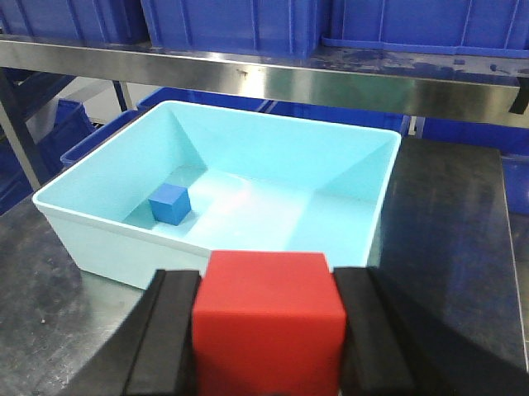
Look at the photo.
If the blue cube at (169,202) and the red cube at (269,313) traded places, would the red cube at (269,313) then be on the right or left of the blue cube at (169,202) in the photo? left
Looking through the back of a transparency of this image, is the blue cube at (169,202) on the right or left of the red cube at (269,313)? right
